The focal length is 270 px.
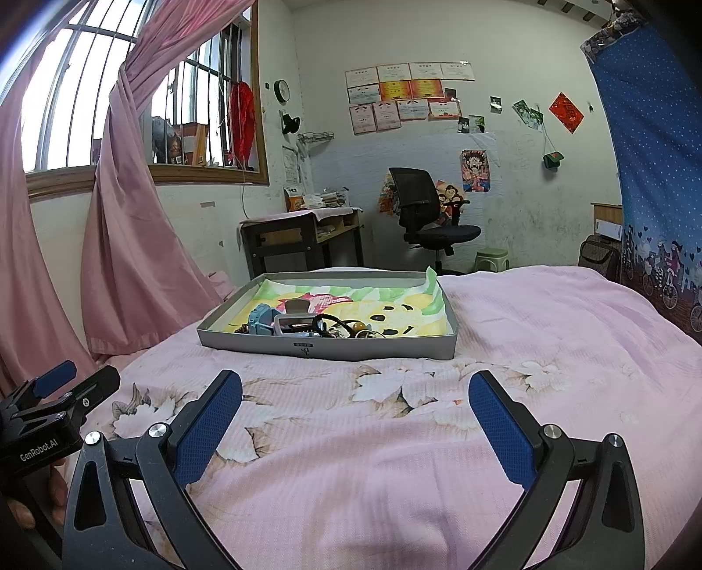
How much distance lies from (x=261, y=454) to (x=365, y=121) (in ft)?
7.90

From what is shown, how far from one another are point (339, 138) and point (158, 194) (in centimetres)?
176.1

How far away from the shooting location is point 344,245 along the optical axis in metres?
2.30

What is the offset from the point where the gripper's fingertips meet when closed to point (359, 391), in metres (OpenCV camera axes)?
(0.004, 0.059, 0.129)

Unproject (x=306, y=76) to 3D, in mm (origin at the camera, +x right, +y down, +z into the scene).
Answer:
(-446, -2053, 1868)

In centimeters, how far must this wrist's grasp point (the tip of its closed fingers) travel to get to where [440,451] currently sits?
9.2

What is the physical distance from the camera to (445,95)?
172.5 cm

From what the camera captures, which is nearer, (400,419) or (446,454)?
(446,454)

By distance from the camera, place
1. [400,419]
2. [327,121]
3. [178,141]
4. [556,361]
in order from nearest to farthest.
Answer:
1. [400,419]
2. [556,361]
3. [178,141]
4. [327,121]

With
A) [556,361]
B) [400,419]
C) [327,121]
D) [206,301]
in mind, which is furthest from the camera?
[327,121]

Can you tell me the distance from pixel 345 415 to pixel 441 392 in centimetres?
9.3

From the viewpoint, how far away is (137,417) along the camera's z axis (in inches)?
6.91

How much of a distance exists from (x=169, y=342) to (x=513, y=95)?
2776 mm

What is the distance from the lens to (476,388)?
0.321 feet

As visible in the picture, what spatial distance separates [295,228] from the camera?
3.861ft

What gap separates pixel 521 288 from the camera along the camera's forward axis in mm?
475

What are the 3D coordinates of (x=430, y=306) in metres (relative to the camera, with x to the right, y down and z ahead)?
(0.125, 0.018, 0.428)

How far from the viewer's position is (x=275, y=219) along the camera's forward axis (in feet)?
3.77

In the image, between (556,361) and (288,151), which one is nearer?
(556,361)

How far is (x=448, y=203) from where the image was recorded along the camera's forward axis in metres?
2.03

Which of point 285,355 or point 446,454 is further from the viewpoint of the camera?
point 285,355

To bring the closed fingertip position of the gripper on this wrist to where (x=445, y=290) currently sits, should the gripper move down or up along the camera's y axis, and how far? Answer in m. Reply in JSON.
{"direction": "up", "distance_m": 0.046}

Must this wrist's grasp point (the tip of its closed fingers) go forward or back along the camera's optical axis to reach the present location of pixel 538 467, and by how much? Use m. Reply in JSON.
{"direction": "back", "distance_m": 0.077}

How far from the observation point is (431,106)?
5.876 ft

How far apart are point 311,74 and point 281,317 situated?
2599 millimetres

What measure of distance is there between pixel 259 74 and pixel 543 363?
202.9 centimetres

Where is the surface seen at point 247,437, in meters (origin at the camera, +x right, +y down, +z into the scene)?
(-0.082, 0.109, 0.175)
